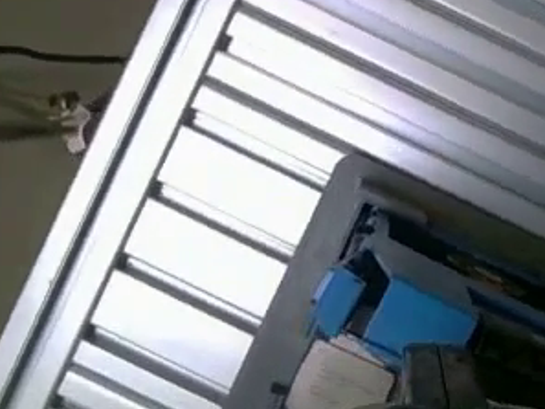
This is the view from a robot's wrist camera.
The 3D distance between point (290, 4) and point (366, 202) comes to 106 millimetres.
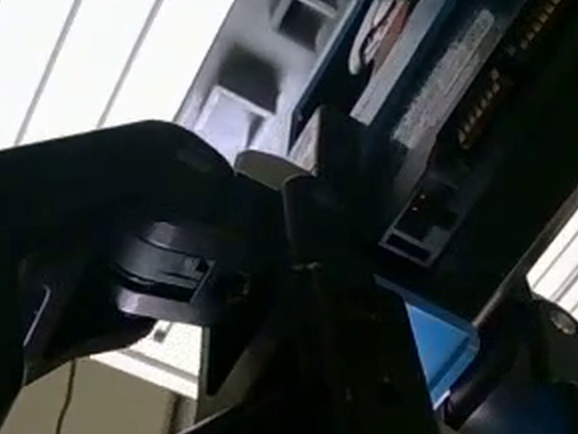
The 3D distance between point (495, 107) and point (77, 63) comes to 413 millimetres.
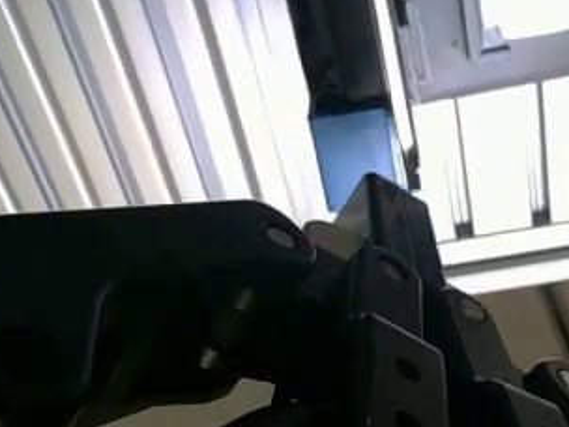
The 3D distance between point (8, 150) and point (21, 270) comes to 307 millimetres.
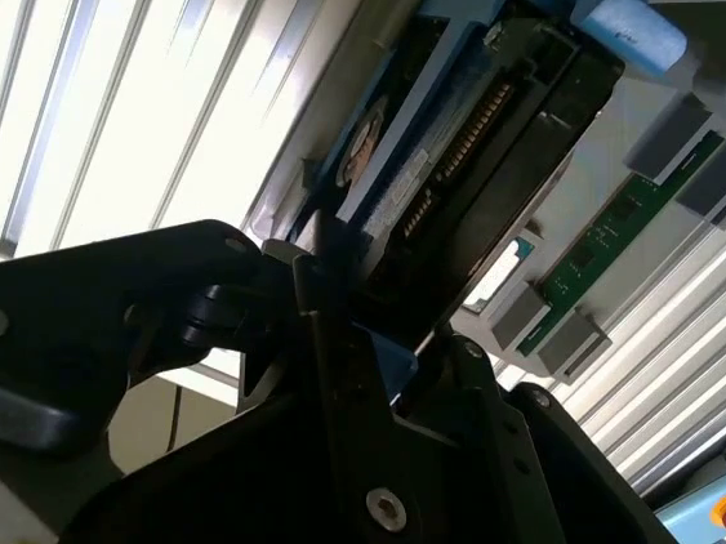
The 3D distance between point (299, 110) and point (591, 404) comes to 264 millimetres.
